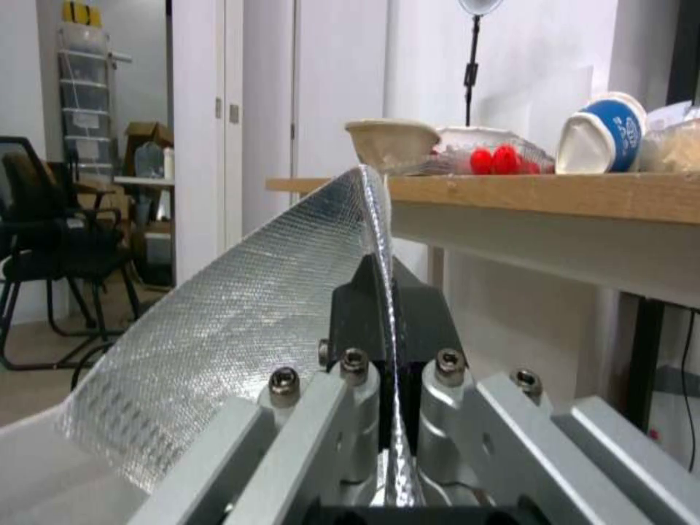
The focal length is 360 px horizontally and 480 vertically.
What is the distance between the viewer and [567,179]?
0.241 metres

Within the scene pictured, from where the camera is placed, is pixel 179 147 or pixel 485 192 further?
pixel 179 147

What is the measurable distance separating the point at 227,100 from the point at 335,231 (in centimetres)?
103.7

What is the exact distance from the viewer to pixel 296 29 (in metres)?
1.280

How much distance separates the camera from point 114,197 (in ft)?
7.489

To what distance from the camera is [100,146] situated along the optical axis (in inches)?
117.30

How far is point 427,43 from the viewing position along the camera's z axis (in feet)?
4.257

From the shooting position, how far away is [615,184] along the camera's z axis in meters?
0.216

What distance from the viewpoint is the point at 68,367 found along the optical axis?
1.537 meters

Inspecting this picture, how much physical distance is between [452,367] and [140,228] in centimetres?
346.2

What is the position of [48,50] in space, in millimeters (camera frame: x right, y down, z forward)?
(-2179, -1139, 2503)

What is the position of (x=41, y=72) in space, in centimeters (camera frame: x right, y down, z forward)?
(-207.4, -95.2, 233.2)

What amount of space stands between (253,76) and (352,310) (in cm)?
125.7

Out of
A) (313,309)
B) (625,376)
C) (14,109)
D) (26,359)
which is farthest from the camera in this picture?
(14,109)

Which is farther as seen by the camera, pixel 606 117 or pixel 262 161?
pixel 262 161

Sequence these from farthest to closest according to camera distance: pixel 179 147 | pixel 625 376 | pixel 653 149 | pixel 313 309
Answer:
pixel 179 147, pixel 625 376, pixel 653 149, pixel 313 309

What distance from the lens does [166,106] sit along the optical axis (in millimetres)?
3835

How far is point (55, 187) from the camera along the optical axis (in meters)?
1.771

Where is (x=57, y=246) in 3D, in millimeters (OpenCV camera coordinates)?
(-1292, -55, 1529)

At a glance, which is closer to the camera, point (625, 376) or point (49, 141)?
point (625, 376)

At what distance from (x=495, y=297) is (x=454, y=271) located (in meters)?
0.176

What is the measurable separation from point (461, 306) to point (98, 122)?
10.576 feet

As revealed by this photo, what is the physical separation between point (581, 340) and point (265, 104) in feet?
3.625
